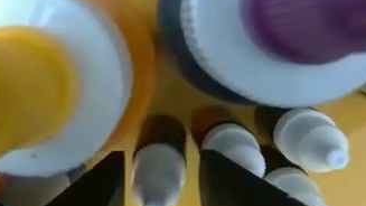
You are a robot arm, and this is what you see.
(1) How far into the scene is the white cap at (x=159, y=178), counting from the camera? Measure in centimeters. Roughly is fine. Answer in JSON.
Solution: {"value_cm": 10}
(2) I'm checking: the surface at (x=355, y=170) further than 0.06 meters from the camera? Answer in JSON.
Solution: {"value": true}
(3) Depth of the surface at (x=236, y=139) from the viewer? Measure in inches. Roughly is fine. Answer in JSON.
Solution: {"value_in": 5}
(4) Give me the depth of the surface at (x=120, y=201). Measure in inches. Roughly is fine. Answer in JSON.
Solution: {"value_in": 3}
